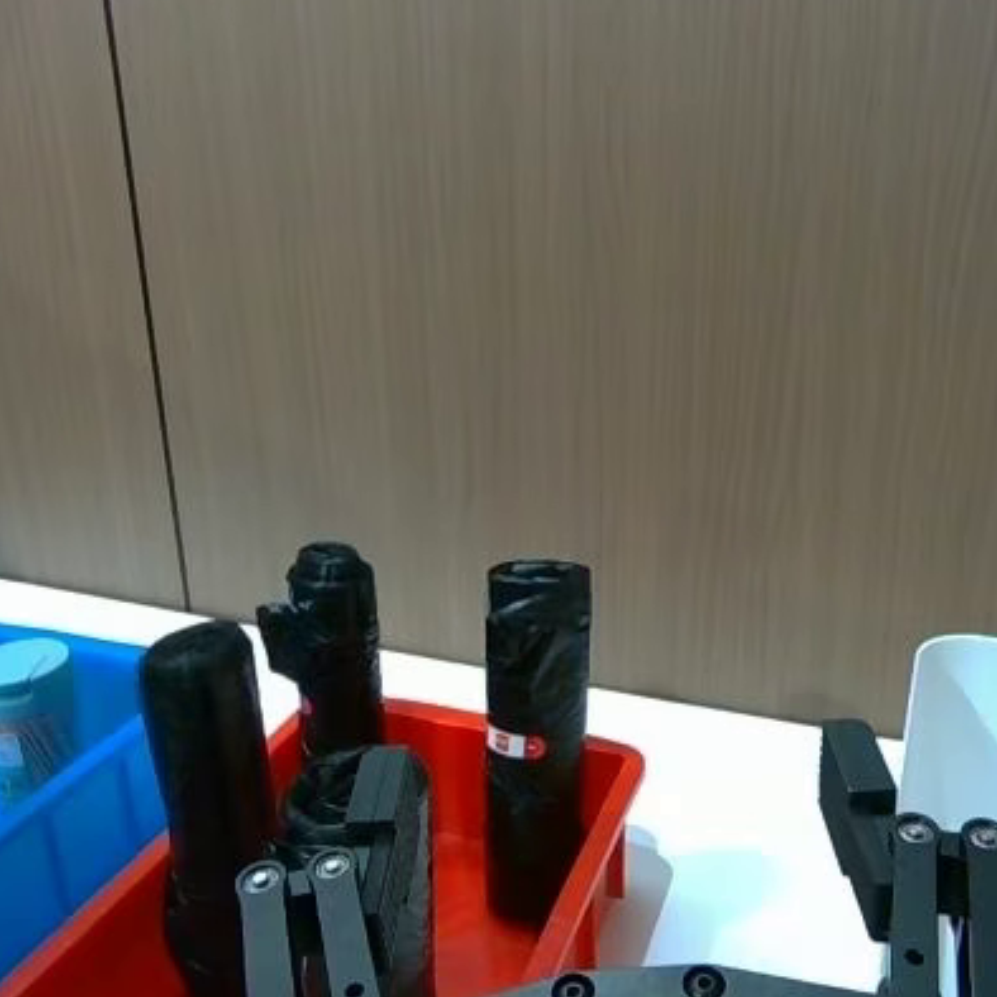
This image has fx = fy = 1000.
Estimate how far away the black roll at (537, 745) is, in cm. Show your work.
True size ≈ 16.2 cm
Opposite edges: (537, 563), (537, 922)
Apparent size = 922 - 563 = 359 px
Distance from the camera = focal length · true size / apparent size = 1000 · 16.2 / 359 = 45.1 cm
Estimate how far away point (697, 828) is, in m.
0.522
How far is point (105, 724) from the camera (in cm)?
54.4
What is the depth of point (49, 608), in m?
0.745
